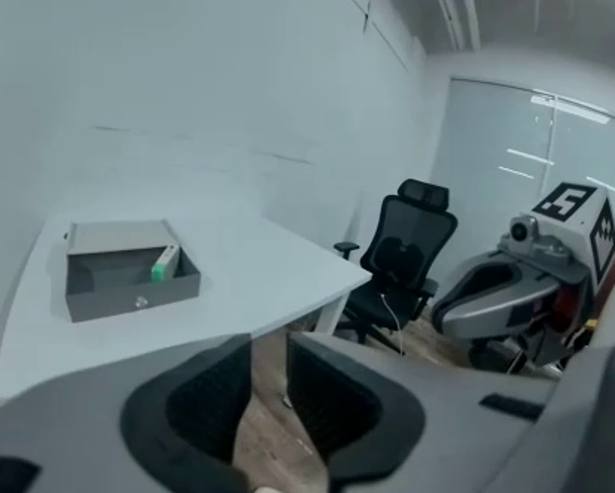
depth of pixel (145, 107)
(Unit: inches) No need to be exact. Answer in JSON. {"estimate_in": 20}
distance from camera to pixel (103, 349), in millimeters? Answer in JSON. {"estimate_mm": 223}
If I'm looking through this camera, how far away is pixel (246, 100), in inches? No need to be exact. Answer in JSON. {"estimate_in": 30}
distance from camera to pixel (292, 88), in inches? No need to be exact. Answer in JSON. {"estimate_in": 35}
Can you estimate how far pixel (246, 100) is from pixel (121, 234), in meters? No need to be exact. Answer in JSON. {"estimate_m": 0.69}
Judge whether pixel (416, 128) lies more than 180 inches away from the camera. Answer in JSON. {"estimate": false}
